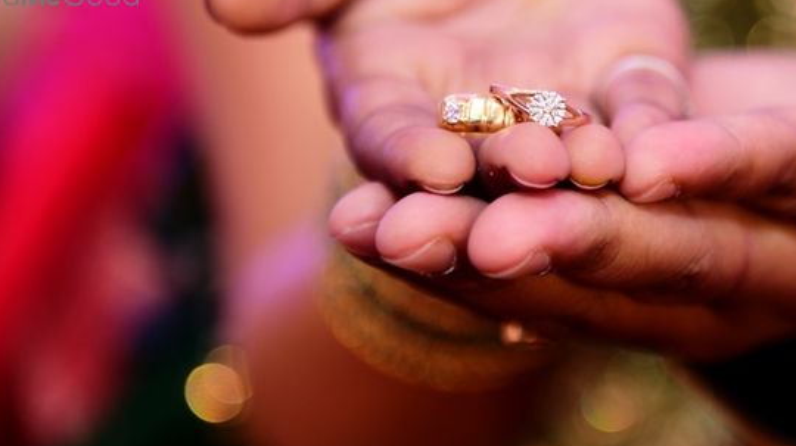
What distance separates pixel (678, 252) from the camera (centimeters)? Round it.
It's about 40 cm away.
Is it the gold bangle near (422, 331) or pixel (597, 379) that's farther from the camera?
My answer is pixel (597, 379).
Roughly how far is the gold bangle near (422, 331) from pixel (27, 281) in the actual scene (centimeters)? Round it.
Around 24 cm, point to point.
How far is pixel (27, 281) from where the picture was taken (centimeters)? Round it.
Approximately 71 cm.
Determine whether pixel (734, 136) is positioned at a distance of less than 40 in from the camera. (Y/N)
Y
